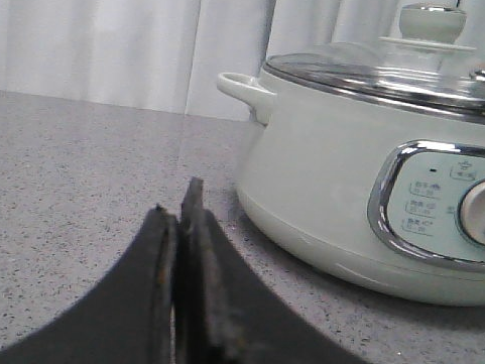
(1) Grasp planning: width of the round knob?
Solution: Approximately 0.027 m
(2) What distance separates the round knob at (432, 21) from the pot at (367, 186)?
Solution: Approximately 0.147 m
